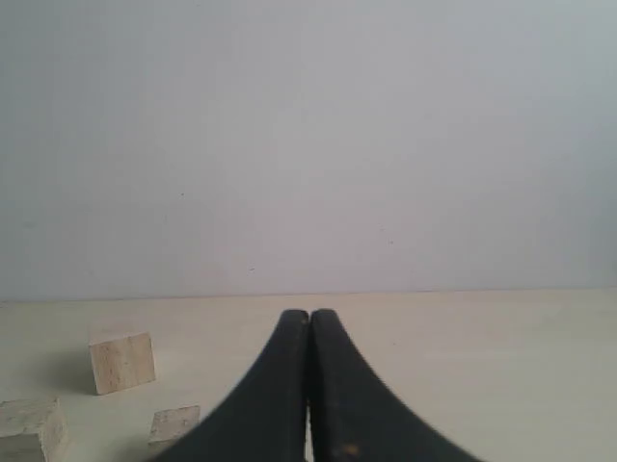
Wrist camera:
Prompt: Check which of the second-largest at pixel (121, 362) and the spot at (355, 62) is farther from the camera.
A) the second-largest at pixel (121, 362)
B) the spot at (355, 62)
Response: B

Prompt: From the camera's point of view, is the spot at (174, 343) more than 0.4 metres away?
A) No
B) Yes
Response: B

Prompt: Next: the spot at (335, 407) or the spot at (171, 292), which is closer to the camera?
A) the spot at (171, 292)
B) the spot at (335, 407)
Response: B

